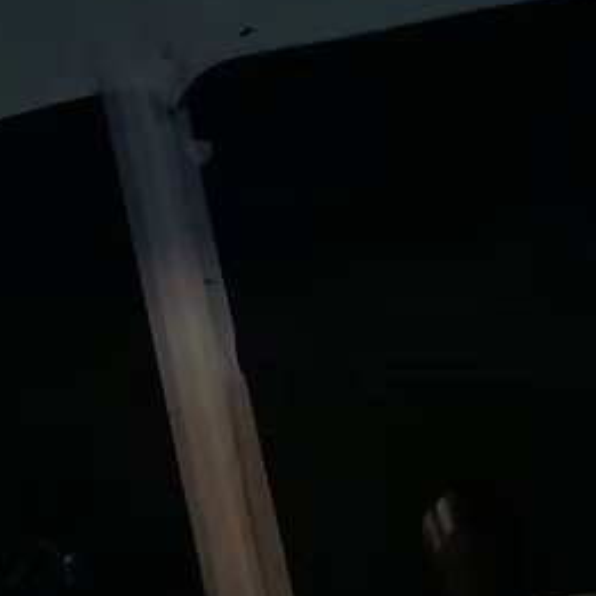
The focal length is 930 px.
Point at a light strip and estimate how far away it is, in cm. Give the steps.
Pixel: (229, 581)
Endpoints: (195, 541), (277, 524)
Size in the image = sqrt((277 - 195)^2 + (541 - 524)^2) = 84 px
Actual size: about 6.2 cm
Distance = focal length * actual size / size in the image = 930 * 6.2 / 84 = 68.6 cm
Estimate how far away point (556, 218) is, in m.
0.638
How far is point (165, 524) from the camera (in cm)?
68.4
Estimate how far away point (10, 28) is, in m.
0.692
